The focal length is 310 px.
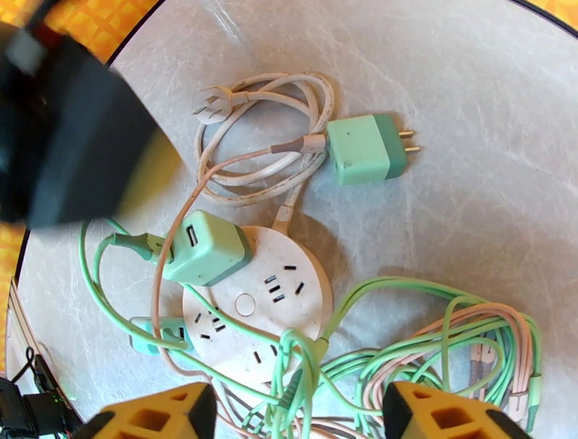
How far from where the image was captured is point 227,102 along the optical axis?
9.35 inches

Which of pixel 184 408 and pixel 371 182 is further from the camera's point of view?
pixel 371 182

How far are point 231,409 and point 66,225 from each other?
0.611ft

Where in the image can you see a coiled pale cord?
(267, 130)

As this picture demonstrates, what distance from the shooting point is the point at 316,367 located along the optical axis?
138 mm

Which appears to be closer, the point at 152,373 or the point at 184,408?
the point at 184,408

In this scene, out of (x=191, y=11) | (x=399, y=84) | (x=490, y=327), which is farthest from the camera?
(x=191, y=11)

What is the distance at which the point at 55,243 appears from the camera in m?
0.322

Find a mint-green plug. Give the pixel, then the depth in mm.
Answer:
(206, 249), 148 mm

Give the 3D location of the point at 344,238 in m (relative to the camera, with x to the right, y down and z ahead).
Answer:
(0.031, 0.001, 0.204)

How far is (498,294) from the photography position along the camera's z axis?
0.164m

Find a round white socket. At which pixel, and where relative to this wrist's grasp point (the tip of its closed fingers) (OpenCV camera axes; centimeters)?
[278, 289], offset (-1.4, -1.7, 9.3)

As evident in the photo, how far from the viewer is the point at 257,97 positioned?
0.800 ft

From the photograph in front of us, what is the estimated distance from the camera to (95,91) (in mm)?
64

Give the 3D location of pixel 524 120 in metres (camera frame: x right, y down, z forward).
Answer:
(0.182, -0.093, 0.174)

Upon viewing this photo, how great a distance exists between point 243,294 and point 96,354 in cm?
22.5

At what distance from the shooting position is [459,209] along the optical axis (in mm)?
183

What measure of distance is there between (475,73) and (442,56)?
0.109 feet

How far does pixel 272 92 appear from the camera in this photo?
0.250 m

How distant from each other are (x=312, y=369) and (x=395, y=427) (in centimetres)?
6.6
